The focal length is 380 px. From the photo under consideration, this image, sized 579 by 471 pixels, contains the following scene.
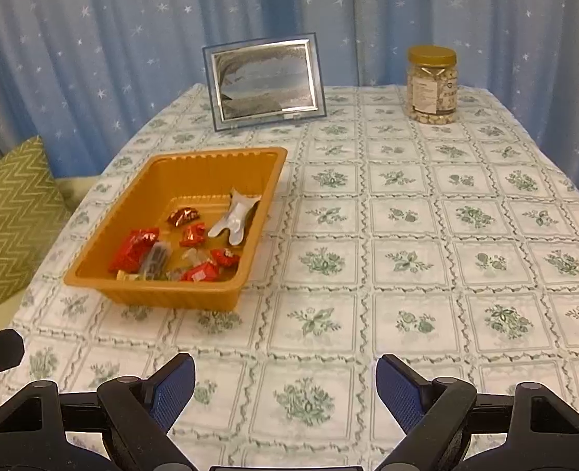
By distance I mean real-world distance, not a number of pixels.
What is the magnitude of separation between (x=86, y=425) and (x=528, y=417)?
10.1 centimetres

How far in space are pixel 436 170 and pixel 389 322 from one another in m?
0.301

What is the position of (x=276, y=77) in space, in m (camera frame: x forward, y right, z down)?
(0.711, -0.024, -0.306)

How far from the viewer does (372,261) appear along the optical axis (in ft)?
1.432

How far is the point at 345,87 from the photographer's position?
2.951 ft

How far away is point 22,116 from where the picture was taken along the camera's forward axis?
1095 mm

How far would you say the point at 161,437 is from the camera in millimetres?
64

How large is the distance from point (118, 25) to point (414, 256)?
97.8 centimetres

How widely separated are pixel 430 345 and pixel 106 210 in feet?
1.723

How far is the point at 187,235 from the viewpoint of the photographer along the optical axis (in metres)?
0.481

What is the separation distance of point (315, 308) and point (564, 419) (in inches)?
13.16

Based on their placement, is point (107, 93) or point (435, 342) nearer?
point (435, 342)

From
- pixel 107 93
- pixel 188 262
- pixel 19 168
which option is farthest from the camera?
pixel 107 93

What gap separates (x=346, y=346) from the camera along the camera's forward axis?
0.352 meters

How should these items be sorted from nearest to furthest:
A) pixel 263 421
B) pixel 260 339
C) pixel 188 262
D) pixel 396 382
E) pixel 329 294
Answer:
pixel 396 382
pixel 263 421
pixel 260 339
pixel 329 294
pixel 188 262

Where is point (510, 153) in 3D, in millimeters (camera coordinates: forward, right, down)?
(583, 378, -149)

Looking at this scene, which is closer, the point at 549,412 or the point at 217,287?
the point at 549,412

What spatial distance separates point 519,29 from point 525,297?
84.0cm

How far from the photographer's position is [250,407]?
313 mm

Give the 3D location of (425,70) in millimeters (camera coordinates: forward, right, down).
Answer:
(646, 251, -310)

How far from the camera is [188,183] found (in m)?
0.575

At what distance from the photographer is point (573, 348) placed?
303 mm

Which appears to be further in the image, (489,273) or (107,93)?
(107,93)
